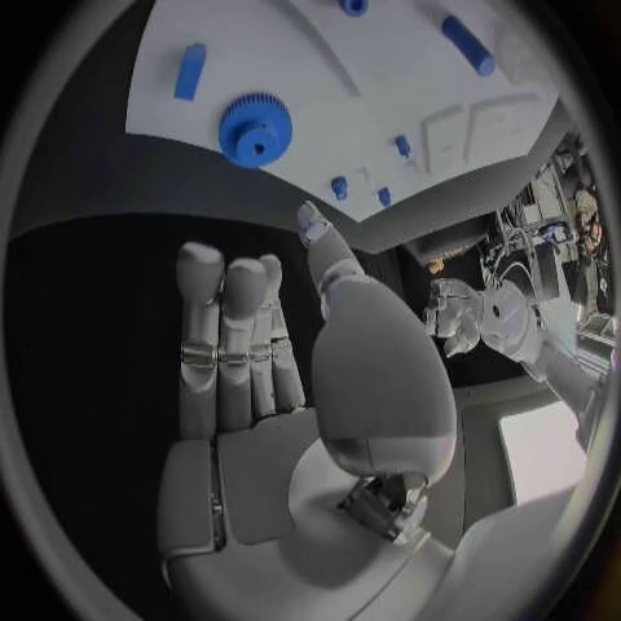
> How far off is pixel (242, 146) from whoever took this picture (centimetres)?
Looks like 10.5 centimetres.
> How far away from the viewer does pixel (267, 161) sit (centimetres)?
The camera is 12.7 centimetres from pixel (267, 161).
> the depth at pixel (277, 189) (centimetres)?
Its depth is about 20.9 centimetres.
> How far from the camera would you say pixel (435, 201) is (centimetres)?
30.8 centimetres from the camera.
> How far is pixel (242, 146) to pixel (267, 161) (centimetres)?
Approximately 2.6 centimetres.
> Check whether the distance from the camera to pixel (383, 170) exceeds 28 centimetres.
nope
